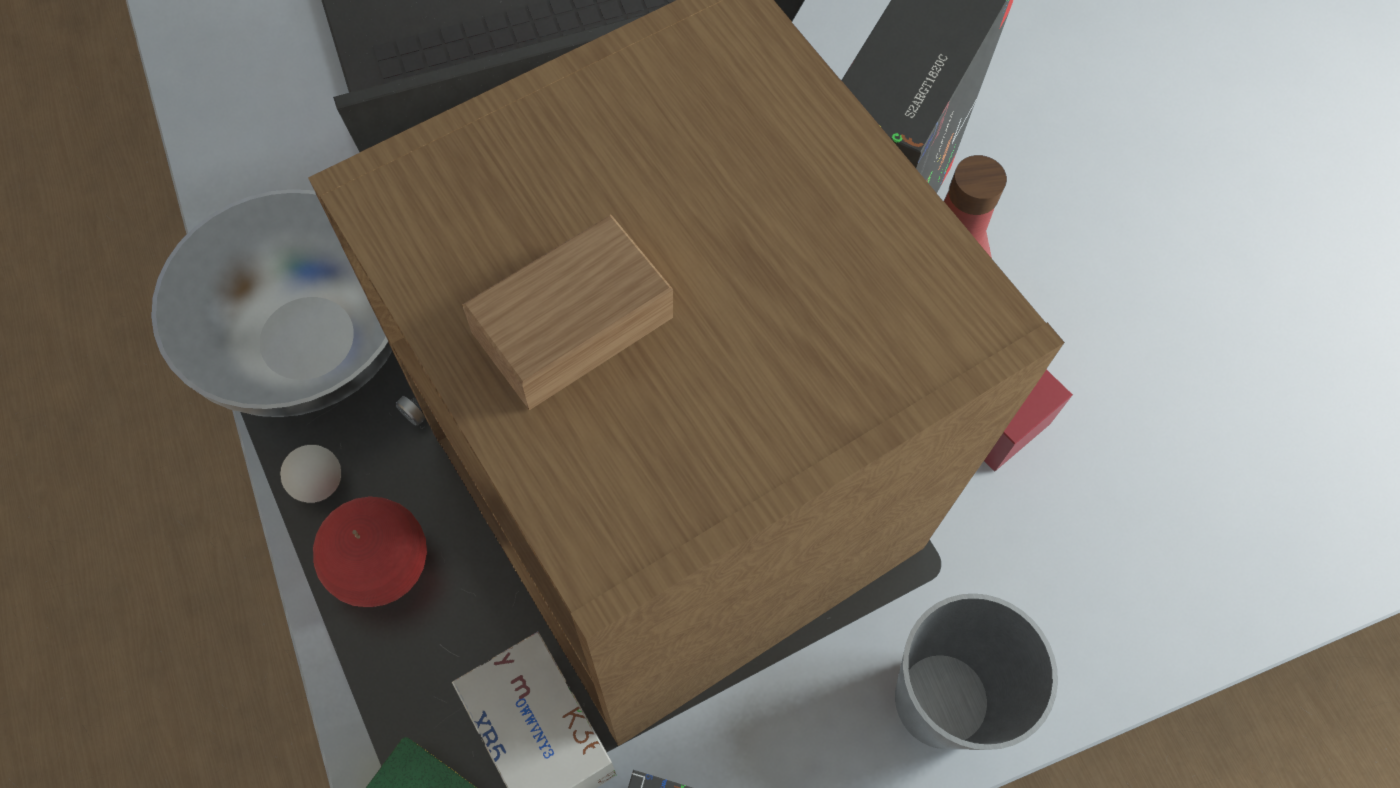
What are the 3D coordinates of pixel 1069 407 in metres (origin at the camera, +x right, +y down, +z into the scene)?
(0.273, 0.010, 0.870)

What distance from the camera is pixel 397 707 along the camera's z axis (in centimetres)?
77.1

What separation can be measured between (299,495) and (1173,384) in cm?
63.6

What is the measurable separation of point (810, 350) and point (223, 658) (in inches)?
47.08

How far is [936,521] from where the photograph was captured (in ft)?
2.470

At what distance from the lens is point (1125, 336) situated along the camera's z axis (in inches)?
35.24

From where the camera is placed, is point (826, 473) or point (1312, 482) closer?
point (826, 473)

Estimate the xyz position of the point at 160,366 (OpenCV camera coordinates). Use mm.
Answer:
(-747, -38, 1629)

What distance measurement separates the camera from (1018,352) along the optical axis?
525 millimetres

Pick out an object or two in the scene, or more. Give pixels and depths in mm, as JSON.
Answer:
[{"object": "bowl", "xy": [267, 309], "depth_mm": 881}, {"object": "block", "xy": [569, 311], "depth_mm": 497}]

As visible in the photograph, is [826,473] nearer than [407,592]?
Yes

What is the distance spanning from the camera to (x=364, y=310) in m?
0.881

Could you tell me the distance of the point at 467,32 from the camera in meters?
0.983

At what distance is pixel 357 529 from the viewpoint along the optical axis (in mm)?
750

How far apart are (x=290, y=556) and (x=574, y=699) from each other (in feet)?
0.795

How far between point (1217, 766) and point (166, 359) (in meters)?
1.282

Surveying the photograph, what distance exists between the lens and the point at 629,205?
1.813ft

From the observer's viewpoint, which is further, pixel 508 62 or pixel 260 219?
pixel 260 219
